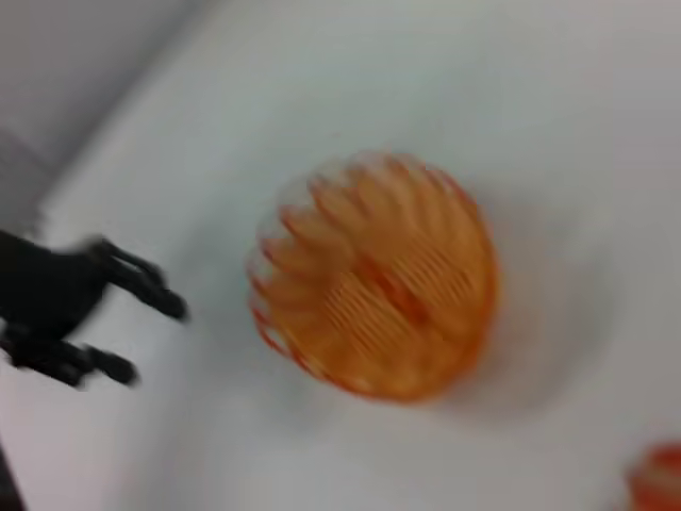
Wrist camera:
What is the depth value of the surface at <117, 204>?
29.0 in
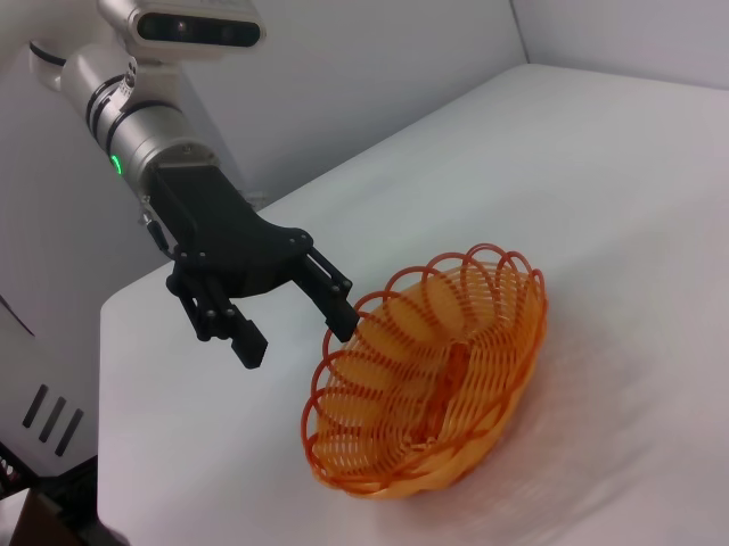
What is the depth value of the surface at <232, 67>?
32.0 in
